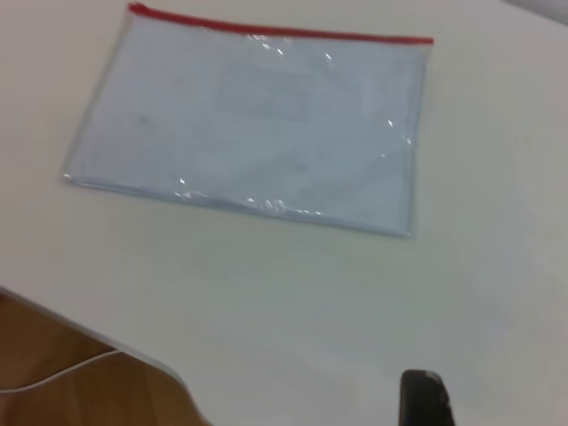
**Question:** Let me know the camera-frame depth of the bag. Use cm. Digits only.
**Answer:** 59.4

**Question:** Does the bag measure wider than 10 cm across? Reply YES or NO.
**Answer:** YES

